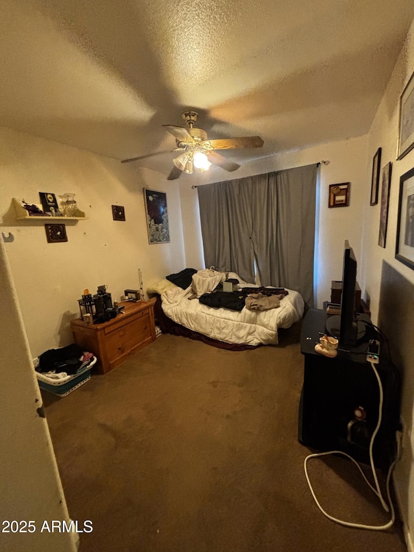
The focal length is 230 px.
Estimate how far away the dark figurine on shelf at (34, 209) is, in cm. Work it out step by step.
Edge pixels: (22, 206), (46, 214)
Physical size ~ 23.2 cm
Size in the image = sqrt((46 - 22)**2 + (214 - 206)**2) = 25 px
Depth = focal length * physical size / size in the image = 230 * 23.2 / 25 = 213.4 cm
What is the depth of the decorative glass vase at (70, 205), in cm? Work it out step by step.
Edge pixels: (67, 193), (70, 217)
Physical size ~ 25.3 cm
Size in the image = sqrt((70 - 67)**2 + (217 - 193)**2) = 24 px
Depth = focal length * physical size / size in the image = 230 * 25.3 / 24 = 242.5 cm
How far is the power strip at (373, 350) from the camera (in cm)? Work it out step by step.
Edge pixels: (374, 339), (372, 364)
Physical size ~ 13.7 cm
Size in the image = sqrt((374 - 372)**2 + (364 - 339)**2) = 25 px
Depth = focal length * physical size / size in the image = 230 * 13.7 / 25 = 126.0 cm
